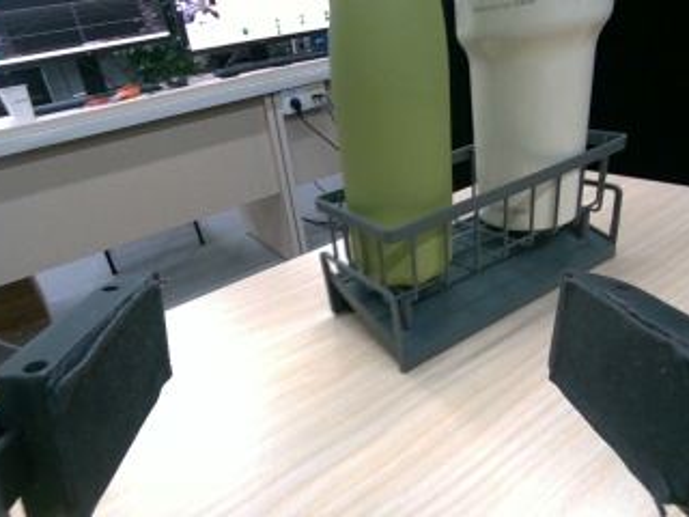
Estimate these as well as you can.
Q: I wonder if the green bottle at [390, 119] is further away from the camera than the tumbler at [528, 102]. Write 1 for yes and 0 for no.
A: 0
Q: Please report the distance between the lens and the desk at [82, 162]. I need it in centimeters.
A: About 133.6 centimeters from the camera.
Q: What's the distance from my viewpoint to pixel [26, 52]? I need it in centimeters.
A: 147.8 centimeters, roughly.
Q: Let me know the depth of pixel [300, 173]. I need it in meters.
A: 1.755 meters, roughly.
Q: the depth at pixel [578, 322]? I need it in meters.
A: Maybe 0.092 meters.
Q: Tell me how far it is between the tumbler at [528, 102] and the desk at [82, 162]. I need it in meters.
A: roughly 1.364 meters
